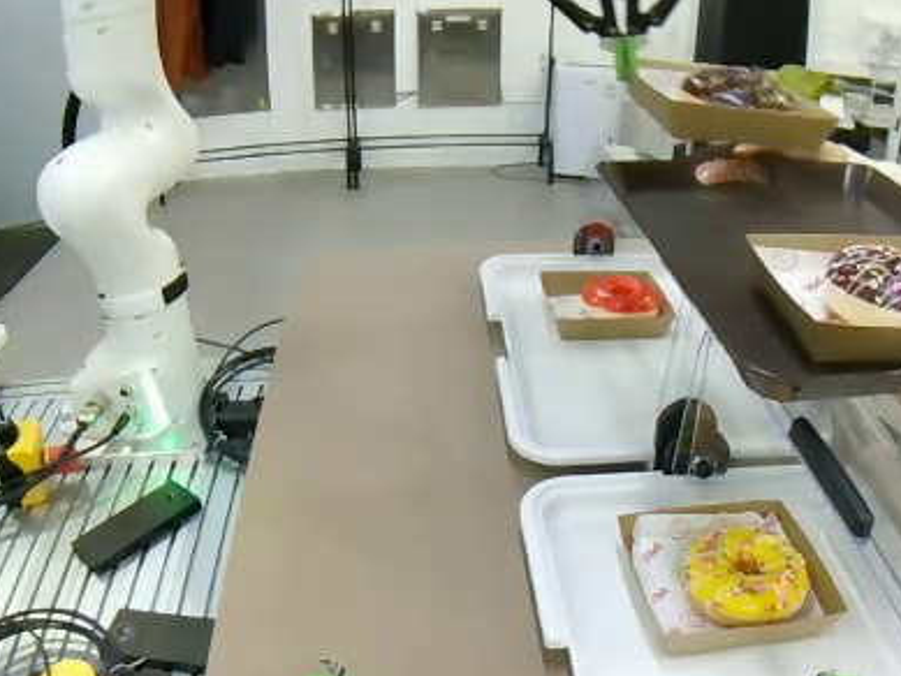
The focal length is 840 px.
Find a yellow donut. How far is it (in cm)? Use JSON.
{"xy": [744, 575], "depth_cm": 60.5}
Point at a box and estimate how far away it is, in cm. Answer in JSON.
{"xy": [714, 637], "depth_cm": 57.5}
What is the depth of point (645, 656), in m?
0.576
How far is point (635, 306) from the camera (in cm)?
96.0
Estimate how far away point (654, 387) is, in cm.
86.8
